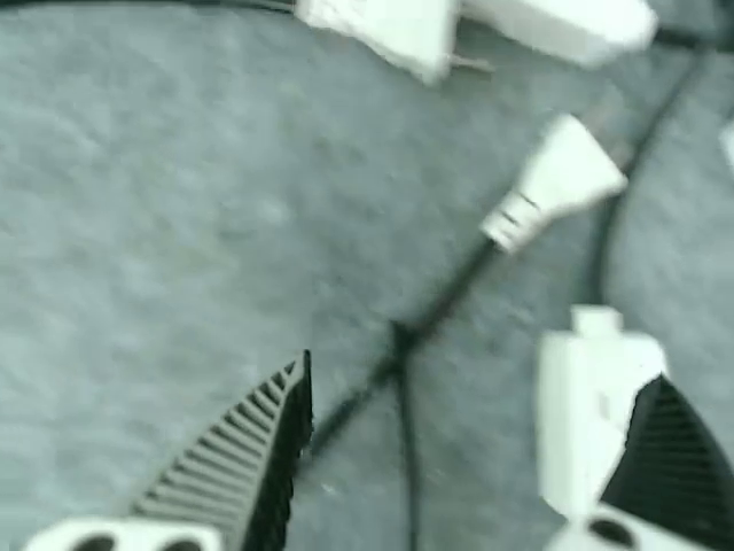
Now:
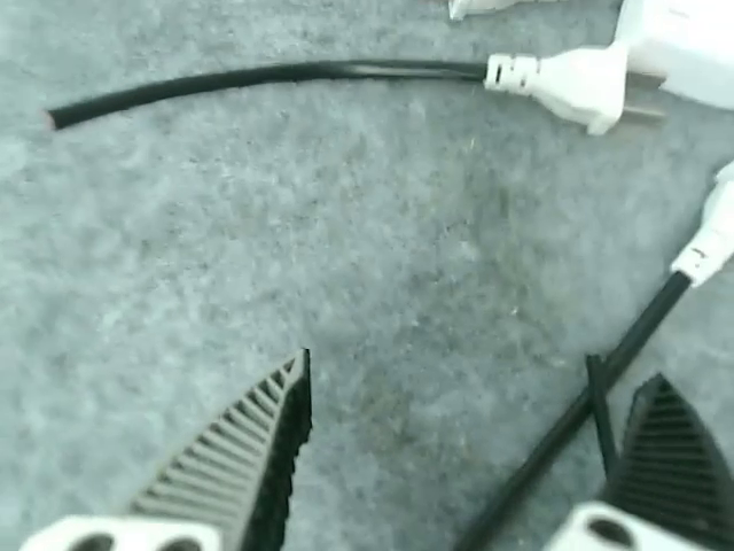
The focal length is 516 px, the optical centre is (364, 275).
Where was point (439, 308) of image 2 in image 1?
[253, 271]
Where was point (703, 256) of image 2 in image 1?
[511, 222]
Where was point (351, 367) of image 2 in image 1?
[159, 333]
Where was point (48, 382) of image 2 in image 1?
out of view
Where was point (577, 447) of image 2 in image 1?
[381, 401]
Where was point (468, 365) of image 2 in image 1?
[281, 328]
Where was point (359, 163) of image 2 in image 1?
[166, 109]
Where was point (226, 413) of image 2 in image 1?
on the gripper
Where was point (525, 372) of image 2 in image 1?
[337, 333]
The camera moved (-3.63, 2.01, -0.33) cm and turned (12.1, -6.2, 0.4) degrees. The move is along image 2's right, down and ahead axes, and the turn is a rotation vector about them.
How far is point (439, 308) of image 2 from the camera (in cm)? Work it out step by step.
Match in image 1: (253, 271)
Lens distortion: small
With the camera's turn undone = (253, 271) rotated by (-12.1, 6.2, -0.4) degrees = (309, 381)
Parallax in x = 309 - 439 = -130 px
Pixels from centre = 309 - 364 = -55 px
Depth = (focal length × move right - pixels from centre × move ahead) / parallax = (516 × (-3.63) - (-55) × (-0.33)) / (-130) = (-1873.08 - 18.15) / (-130) = -1891.23 / (-130) = 14.5 cm
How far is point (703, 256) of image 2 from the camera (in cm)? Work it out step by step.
Match in image 1: (511, 222)
Lens distortion: small
With the camera's turn undone = (511, 222) rotated by (-12.1, 6.2, -0.4) degrees = (574, 330)
Parallax in x = 574 - 703 = -129 px
Pixels from centre = 574 - 364 = 210 px
Depth = (focal length × move right - pixels from centre × move ahead) / parallax = (516 × (-3.63) - 210 × (-0.33)) / (-129) = (-1873.08 - (-69.3)) / (-129) = -1803.78 / (-129) = 14.0 cm
